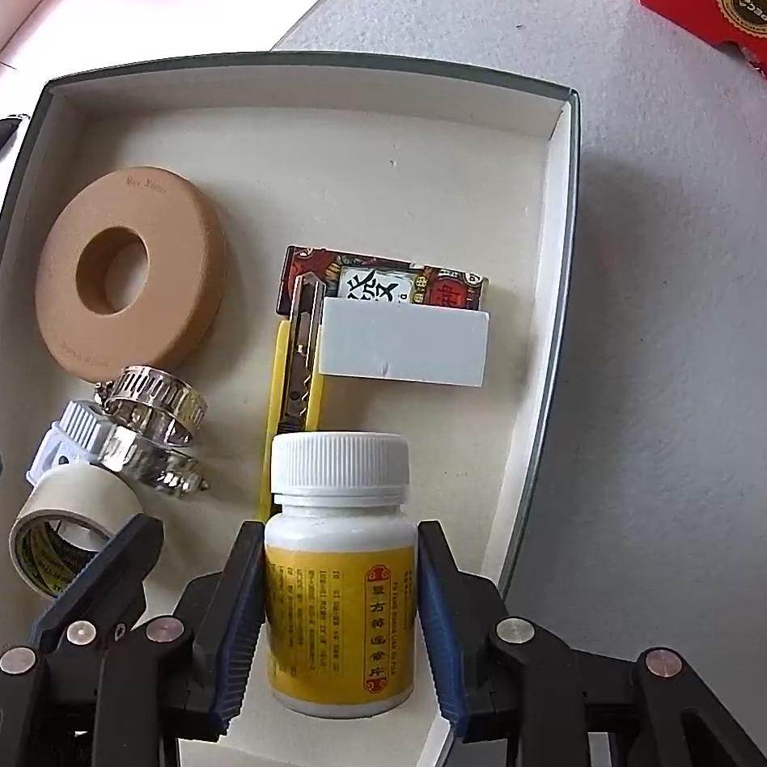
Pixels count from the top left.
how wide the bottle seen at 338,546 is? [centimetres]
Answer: 3.1 centimetres.
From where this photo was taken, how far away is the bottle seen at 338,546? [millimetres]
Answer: 93 millimetres.
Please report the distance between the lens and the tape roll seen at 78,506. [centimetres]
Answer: 14.4 centimetres.
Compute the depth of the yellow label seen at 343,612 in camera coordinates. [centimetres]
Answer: 9.2 centimetres.
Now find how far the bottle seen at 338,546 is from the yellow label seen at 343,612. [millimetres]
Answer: 14 millimetres.
